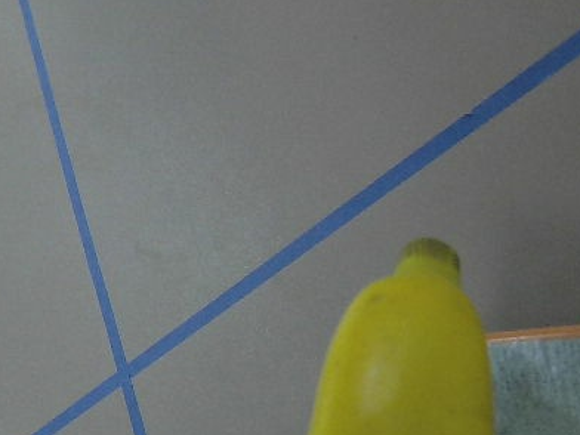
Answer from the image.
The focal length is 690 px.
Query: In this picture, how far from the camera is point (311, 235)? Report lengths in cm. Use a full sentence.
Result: The estimated depth of point (311, 235) from the camera is 37.3 cm.
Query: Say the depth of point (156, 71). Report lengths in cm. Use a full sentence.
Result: Relative to the camera, point (156, 71) sits at a depth of 47.8 cm.
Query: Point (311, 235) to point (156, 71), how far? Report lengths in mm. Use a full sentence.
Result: Point (311, 235) and point (156, 71) are 182 mm apart.
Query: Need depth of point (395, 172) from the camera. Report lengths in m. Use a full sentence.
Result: Point (395, 172) has a depth from the camera of 0.348 m.
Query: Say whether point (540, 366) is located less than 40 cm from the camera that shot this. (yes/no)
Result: yes
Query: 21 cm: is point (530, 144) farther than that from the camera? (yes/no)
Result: yes
